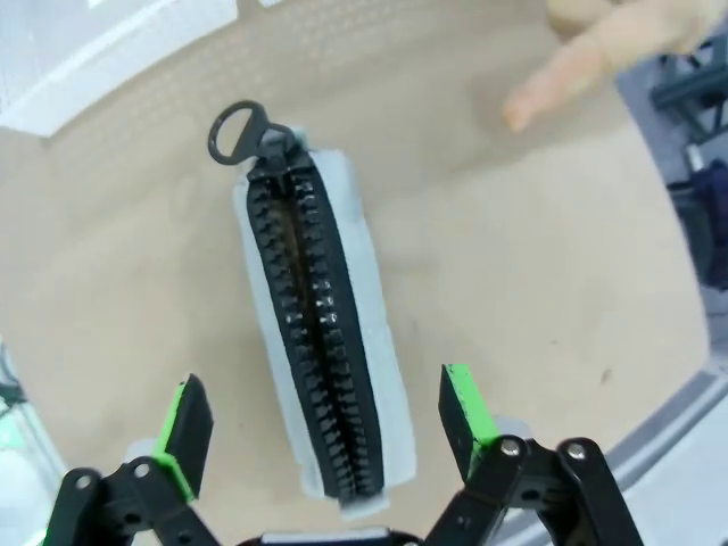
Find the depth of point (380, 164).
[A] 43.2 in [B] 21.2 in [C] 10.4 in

C

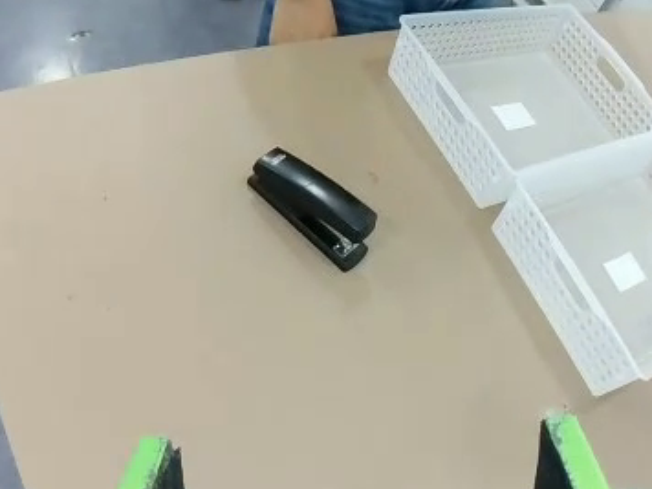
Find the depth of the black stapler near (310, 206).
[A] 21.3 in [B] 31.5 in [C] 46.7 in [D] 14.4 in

A

